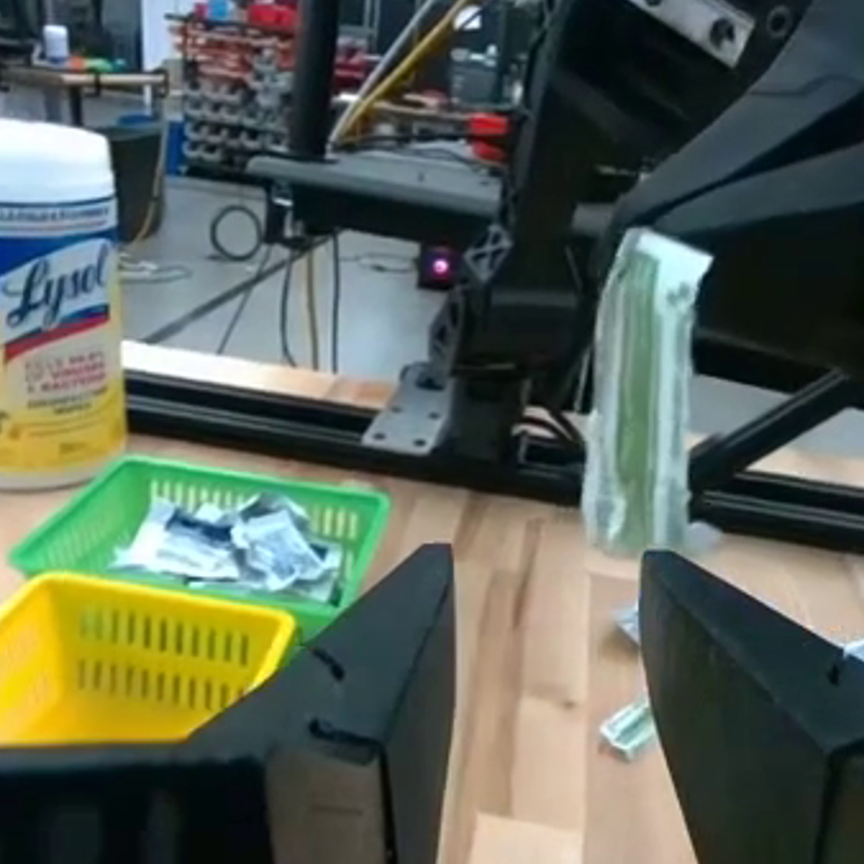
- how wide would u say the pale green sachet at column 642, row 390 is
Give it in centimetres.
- 1.2cm
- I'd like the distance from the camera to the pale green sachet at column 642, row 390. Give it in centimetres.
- 10.5cm
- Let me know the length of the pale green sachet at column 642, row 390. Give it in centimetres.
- 4.2cm
